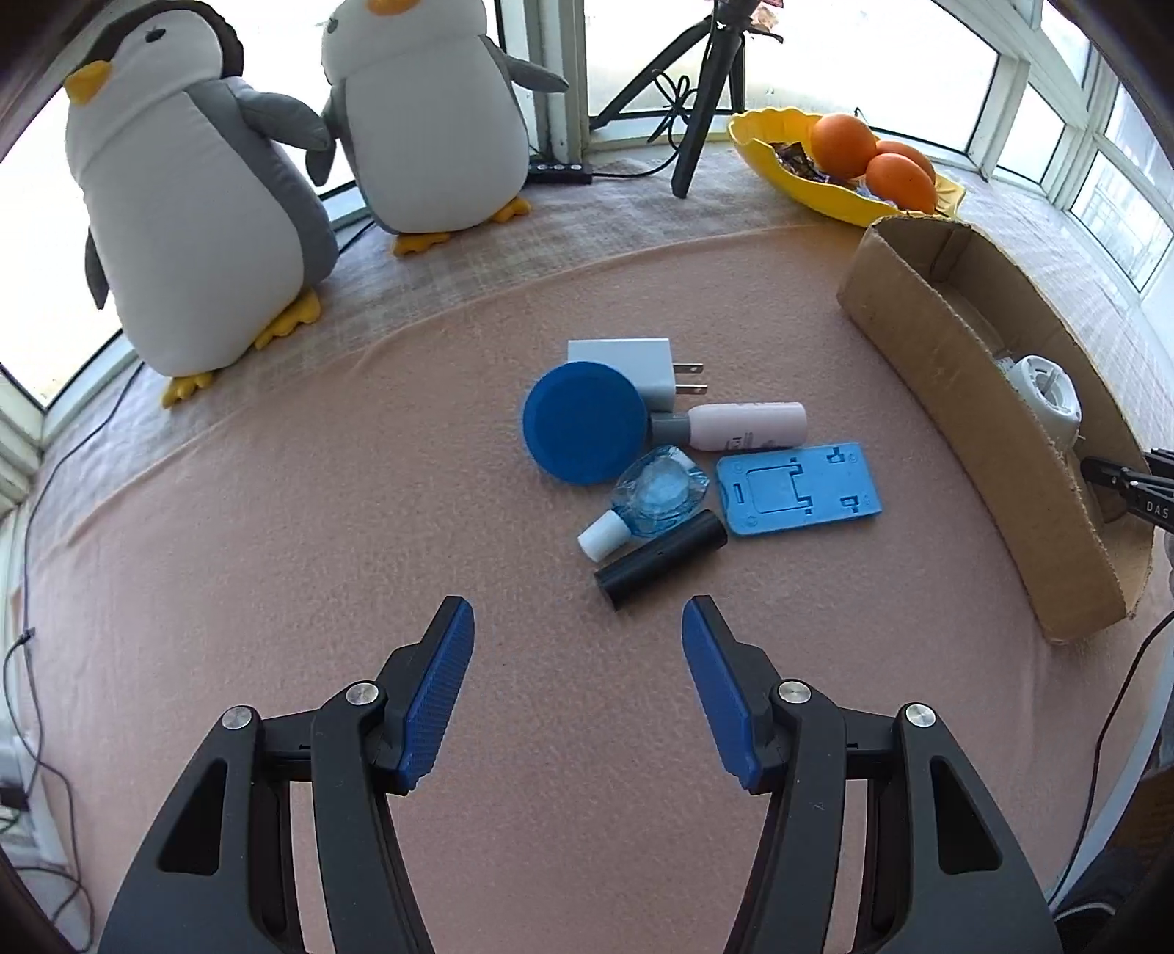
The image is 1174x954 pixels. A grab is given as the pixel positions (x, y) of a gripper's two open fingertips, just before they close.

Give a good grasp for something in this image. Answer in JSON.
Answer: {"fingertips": [[507, 434], [682, 367]]}

